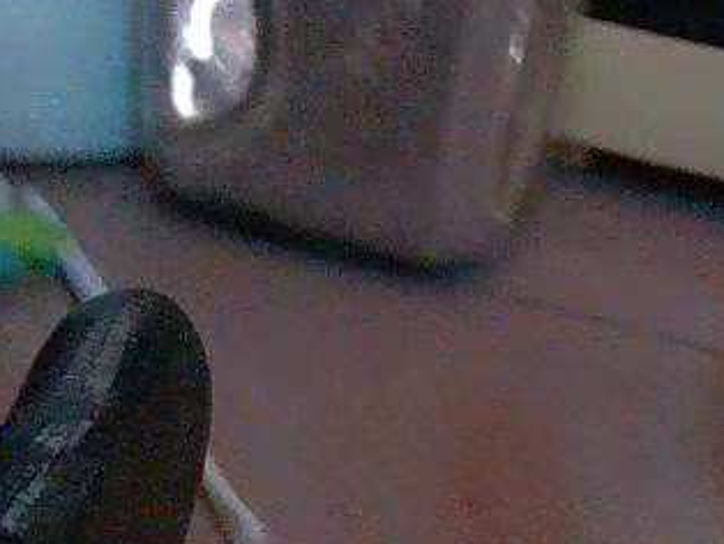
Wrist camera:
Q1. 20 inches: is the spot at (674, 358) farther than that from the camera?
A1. no

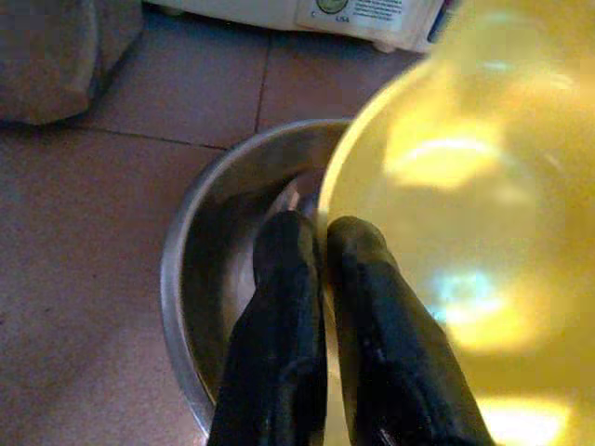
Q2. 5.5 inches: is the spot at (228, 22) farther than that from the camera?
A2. yes

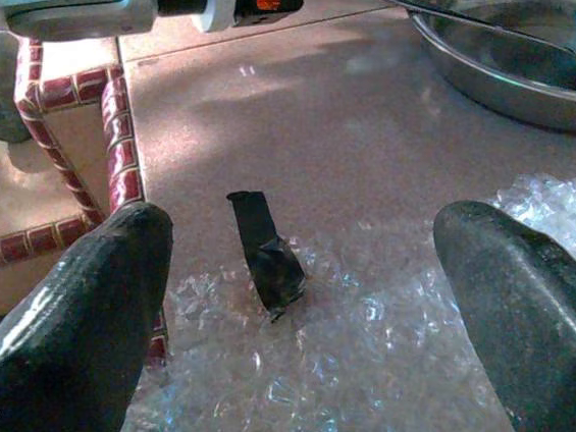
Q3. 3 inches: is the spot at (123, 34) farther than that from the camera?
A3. yes

